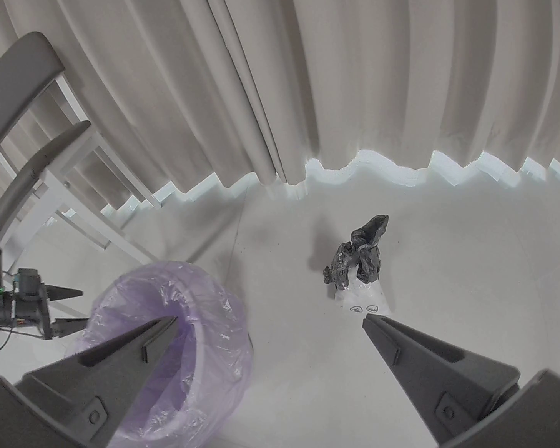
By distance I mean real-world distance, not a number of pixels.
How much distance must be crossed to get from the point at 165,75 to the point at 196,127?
15.5 cm

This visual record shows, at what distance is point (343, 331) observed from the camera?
14.04 inches

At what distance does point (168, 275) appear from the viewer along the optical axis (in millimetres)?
236

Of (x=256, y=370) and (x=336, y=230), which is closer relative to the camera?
(x=256, y=370)

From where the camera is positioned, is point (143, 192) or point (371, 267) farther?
point (143, 192)

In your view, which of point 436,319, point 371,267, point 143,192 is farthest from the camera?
point 143,192

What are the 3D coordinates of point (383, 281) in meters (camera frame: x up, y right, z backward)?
(-0.123, 0.222, -0.394)

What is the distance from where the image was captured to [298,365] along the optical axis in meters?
0.338

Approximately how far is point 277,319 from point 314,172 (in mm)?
458

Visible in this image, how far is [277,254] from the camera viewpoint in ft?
1.629

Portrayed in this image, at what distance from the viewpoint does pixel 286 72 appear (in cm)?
37.1

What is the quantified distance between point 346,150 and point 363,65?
228mm

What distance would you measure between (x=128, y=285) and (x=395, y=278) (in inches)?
19.85

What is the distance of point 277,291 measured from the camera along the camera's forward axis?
440mm

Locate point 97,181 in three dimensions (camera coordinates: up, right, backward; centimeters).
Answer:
(18.5, -80.1, -66.0)

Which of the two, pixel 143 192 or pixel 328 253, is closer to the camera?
pixel 328 253

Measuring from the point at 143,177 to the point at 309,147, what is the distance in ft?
2.168

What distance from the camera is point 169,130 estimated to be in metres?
0.541

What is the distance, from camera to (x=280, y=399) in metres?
0.303

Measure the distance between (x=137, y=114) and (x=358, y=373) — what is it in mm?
832

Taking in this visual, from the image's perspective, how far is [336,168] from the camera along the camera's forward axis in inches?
22.48

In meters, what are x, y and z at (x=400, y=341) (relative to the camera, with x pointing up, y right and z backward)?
(-0.047, 0.049, -0.067)

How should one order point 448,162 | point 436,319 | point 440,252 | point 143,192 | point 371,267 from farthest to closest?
point 143,192
point 448,162
point 440,252
point 436,319
point 371,267
